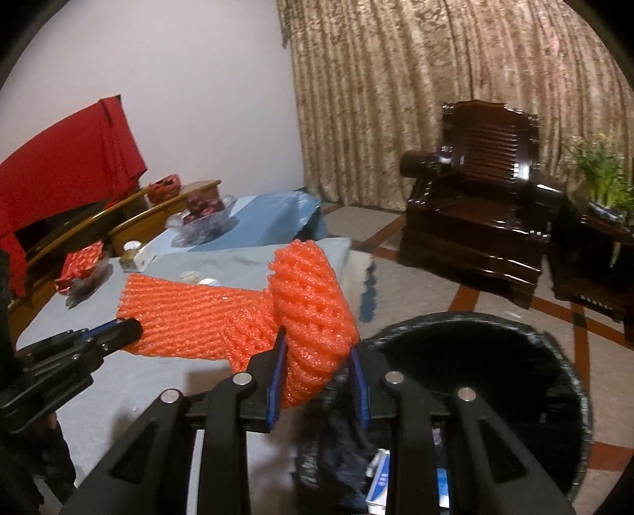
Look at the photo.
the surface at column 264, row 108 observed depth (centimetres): 197
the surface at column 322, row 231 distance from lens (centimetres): 118
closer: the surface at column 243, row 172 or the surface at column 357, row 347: surface at column 357, row 347
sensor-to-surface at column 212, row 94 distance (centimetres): 153
